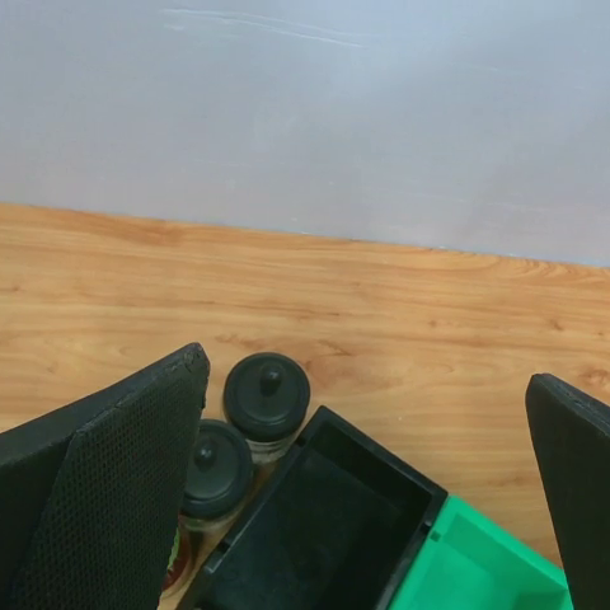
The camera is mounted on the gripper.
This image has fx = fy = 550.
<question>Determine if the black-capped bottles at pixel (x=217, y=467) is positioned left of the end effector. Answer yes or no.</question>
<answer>Yes</answer>
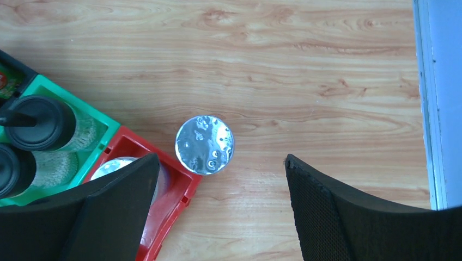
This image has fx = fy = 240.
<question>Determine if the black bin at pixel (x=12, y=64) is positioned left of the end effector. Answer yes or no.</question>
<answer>Yes</answer>
